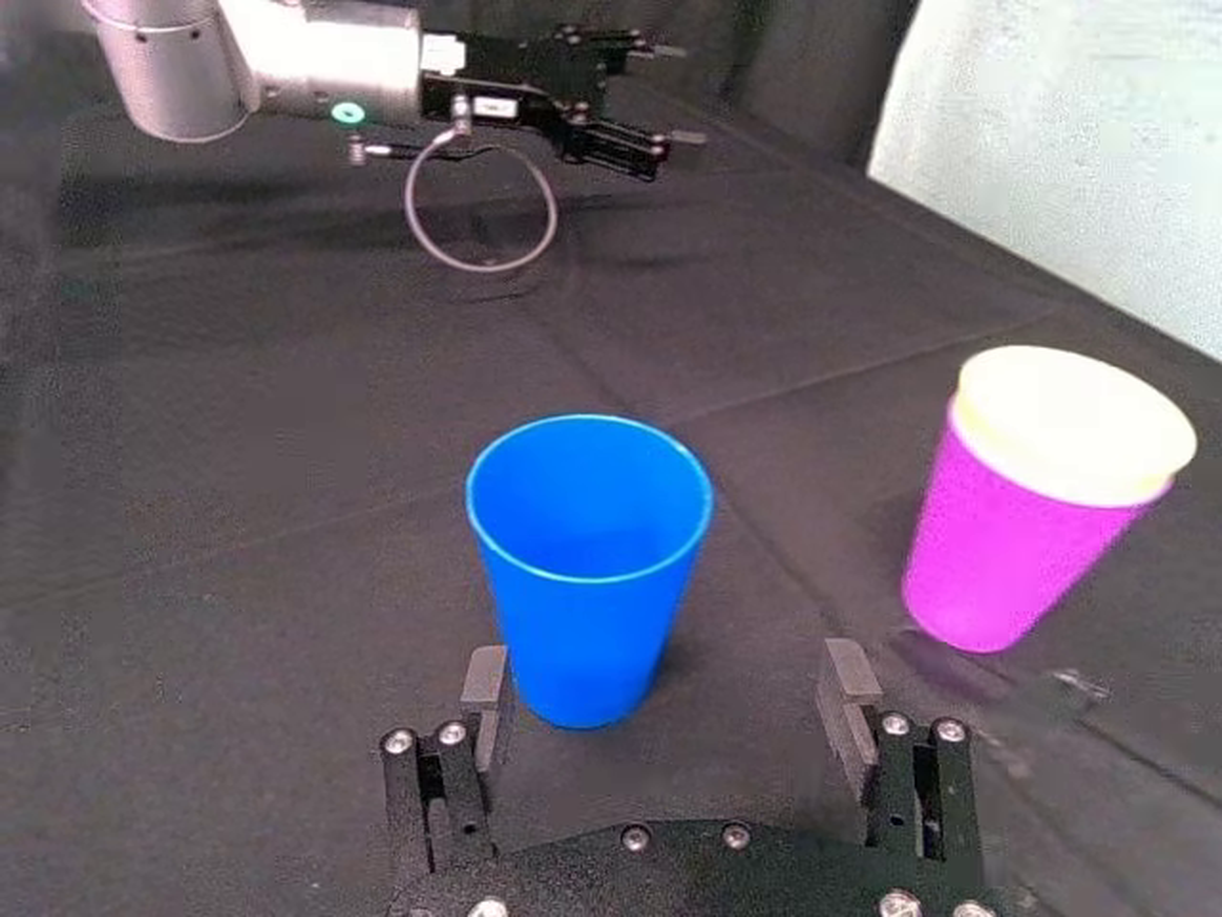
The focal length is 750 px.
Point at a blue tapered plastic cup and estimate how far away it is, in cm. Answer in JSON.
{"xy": [587, 505], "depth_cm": 23.6}
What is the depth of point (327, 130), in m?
0.628
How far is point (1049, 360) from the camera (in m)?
0.239
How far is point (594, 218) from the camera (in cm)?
53.0
